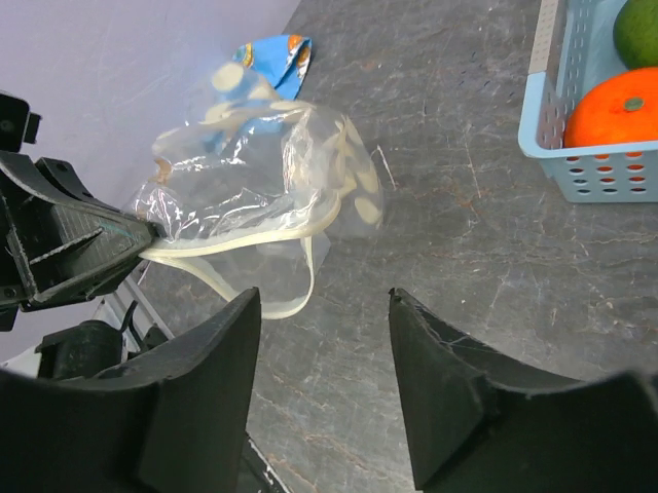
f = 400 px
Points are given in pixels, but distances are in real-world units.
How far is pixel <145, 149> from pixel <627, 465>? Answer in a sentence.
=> It's about 0.767 meters.
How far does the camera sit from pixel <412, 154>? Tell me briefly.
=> Estimated at 0.408 meters.
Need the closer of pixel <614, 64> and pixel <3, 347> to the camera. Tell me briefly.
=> Looks like pixel <614, 64>.
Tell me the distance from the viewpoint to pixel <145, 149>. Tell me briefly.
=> Around 0.694 meters.
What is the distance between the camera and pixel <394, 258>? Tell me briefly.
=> Depth: 0.375 meters.
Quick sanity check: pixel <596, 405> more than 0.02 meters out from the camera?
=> yes
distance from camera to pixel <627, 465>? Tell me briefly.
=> Somewhere near 0.037 meters.
